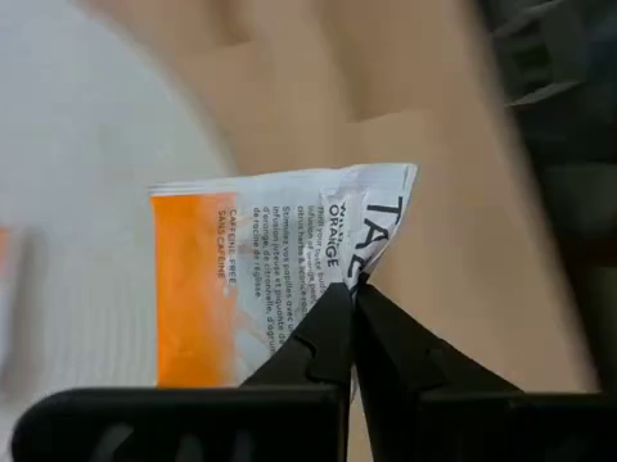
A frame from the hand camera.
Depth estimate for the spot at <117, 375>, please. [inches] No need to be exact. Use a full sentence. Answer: The spot at <117, 375> has a depth from the camera of 8 inches.
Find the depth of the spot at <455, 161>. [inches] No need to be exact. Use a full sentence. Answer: The camera is separated from the spot at <455, 161> by 10 inches.
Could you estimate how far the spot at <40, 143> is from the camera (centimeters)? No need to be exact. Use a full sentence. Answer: The spot at <40, 143> has a depth from the camera of 20 centimeters.
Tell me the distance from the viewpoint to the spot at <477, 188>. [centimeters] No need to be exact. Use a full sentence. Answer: The spot at <477, 188> sits 24 centimeters from the camera.
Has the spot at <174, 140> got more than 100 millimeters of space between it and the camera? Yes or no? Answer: Yes.
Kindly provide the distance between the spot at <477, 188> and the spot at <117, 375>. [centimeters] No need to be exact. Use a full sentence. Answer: A straight line from the spot at <477, 188> to the spot at <117, 375> would be 22 centimeters long.
